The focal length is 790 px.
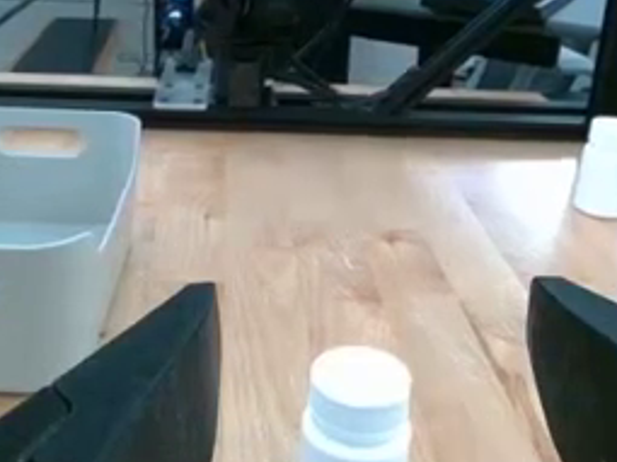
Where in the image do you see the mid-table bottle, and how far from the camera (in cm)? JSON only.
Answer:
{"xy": [356, 453], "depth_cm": 28.6}

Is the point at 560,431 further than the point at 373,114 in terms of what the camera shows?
No

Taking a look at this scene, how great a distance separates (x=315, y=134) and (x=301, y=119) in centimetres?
2.1

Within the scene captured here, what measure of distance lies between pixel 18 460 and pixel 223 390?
341mm

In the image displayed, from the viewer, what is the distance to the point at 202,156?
68.3cm

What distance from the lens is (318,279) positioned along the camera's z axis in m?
0.503

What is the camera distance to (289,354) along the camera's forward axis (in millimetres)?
428

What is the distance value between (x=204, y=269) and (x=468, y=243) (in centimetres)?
19.2

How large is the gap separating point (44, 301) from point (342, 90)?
1.839ft

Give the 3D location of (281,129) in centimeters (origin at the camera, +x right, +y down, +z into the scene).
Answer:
(-2.6, -9.7, 74.4)

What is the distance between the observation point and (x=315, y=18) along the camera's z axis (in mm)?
1093

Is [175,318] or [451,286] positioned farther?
[451,286]

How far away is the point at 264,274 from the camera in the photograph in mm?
505

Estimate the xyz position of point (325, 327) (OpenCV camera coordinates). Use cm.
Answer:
(0.9, 5.5, 45.5)

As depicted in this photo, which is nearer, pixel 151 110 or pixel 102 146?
pixel 102 146

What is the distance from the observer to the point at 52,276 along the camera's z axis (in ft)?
1.154

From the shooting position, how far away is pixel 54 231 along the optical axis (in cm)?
52.6

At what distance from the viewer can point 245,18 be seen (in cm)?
68.8
